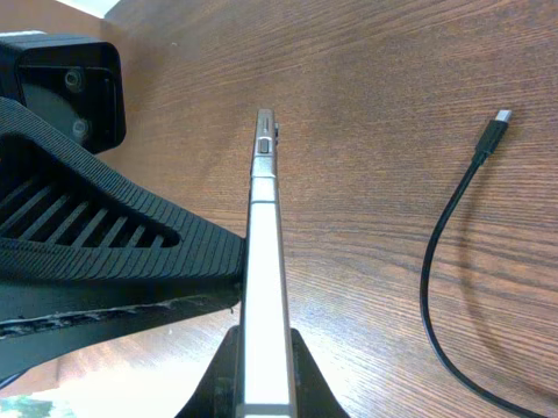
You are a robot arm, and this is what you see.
Along the camera's viewing axis, the spot at pixel (455, 372) is 21.0 cm out.
From the viewpoint of this photo, the spot at pixel (502, 92) is 21.5 cm away.
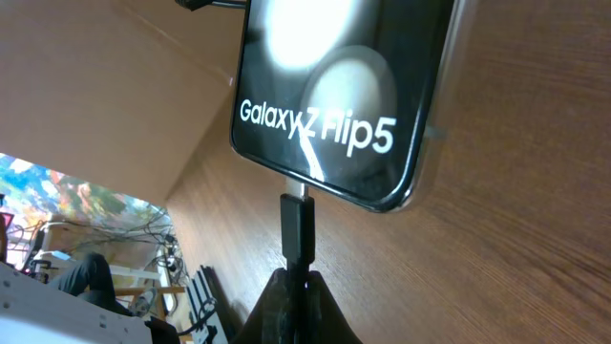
Along the camera's viewing axis, the spot at pixel (136, 191) is 82.1 cm out.
From the viewpoint of this photo, the spot at pixel (358, 176) is 6.1 cm away.
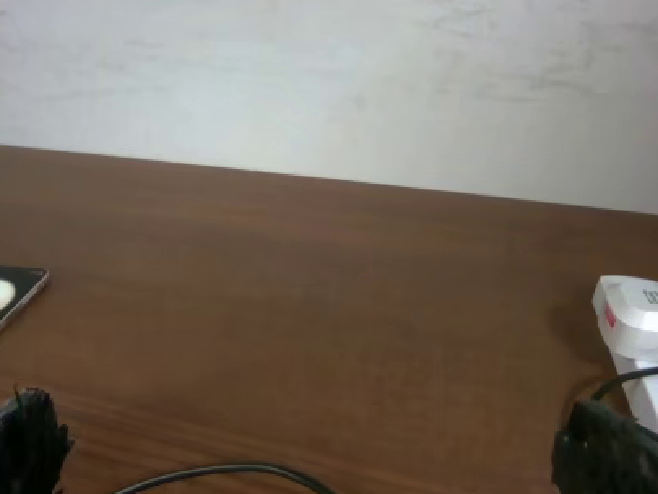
Along the camera's viewing axis, the spot at pixel (587, 121) is 55.9 cm out.
From the viewpoint of this photo, the spot at pixel (351, 215) is 56.5 cm away.
